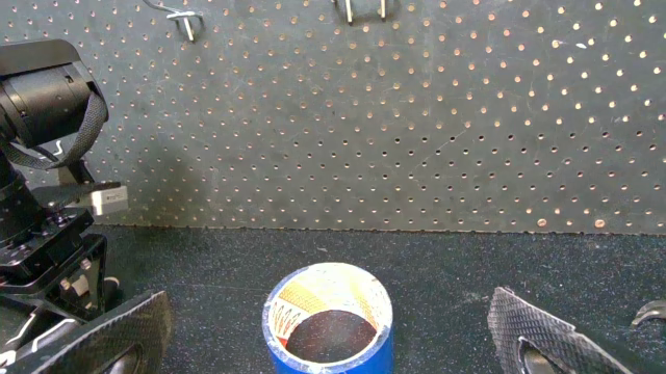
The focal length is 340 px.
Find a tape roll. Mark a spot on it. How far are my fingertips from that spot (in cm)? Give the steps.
Where the fingertips would meet: pixel (332, 294), depth ≈ 9.9 cm
Tape roll: pixel (329, 290), depth ≈ 27.5 cm
Forward = object depth - fingertip depth = 27.5 - 9.9 = 17.6 cm
Right of the fingertips ≈ -0.2 cm
Down from the fingertips ≈ 5.0 cm
Straight-line distance = √(forward² + right² + down²) = √(17.6² + (-0.2)² + 5.0²) = 18.3 cm
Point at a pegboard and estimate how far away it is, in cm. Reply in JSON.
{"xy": [461, 117], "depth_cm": 30.7}
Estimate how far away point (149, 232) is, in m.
0.427
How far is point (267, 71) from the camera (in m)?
0.323
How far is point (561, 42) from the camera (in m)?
0.268
